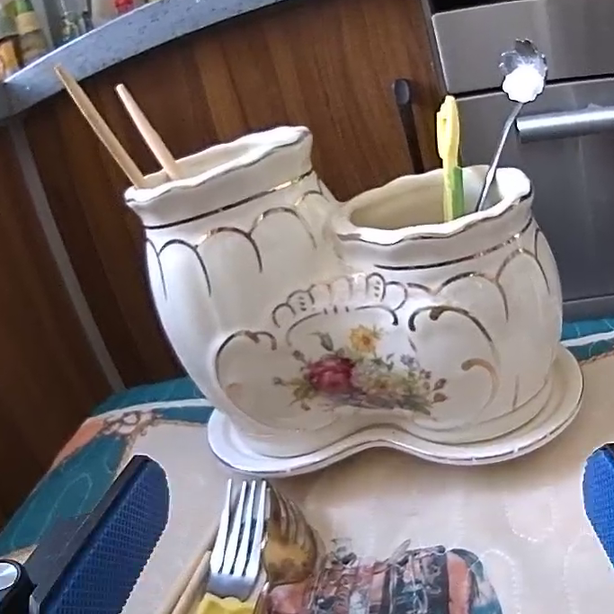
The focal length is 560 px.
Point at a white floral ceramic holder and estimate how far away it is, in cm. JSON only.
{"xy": [320, 319], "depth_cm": 21.1}
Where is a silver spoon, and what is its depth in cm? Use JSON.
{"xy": [524, 67], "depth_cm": 22.1}
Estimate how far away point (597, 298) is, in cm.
51.7
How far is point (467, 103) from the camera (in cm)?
45.2
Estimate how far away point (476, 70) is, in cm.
43.8
